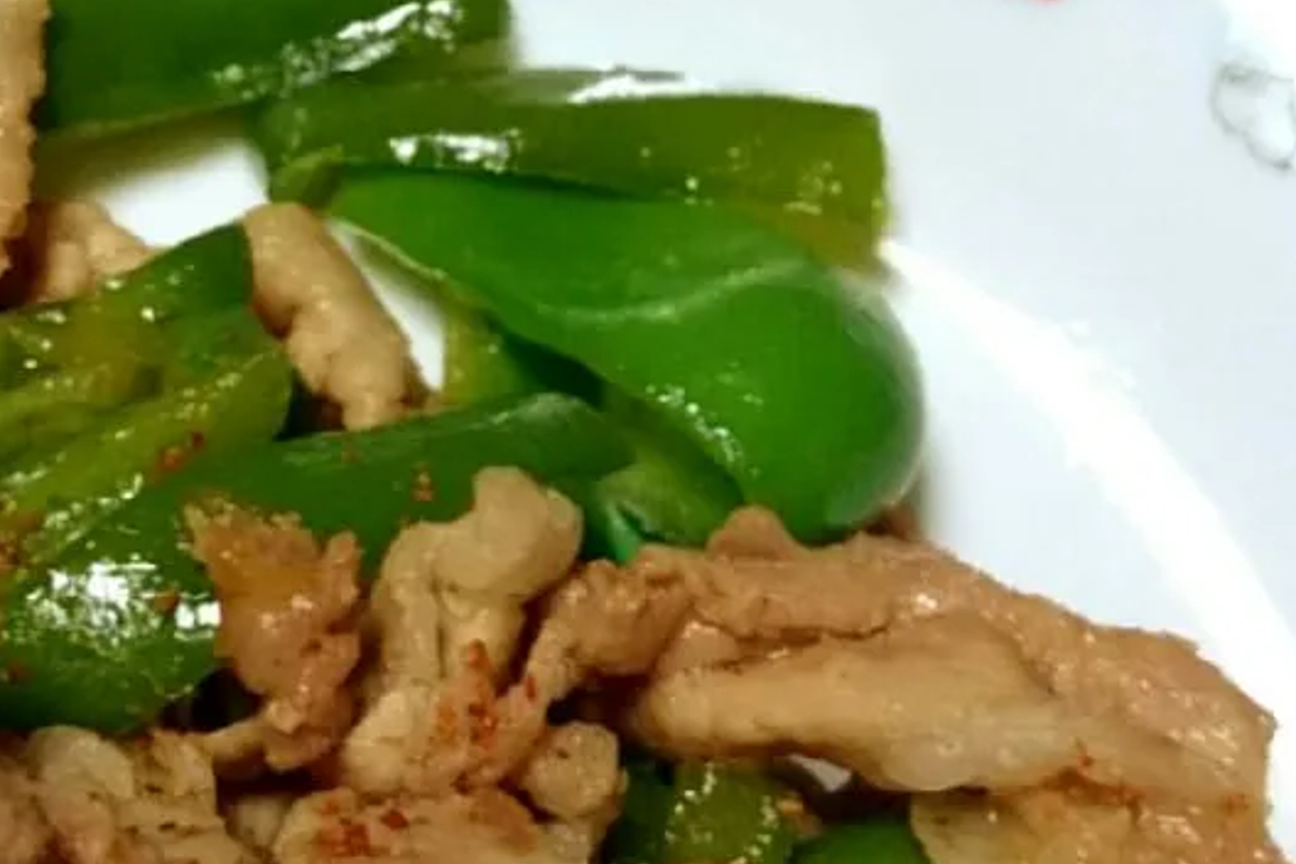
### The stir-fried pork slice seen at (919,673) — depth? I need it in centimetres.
28.1 centimetres

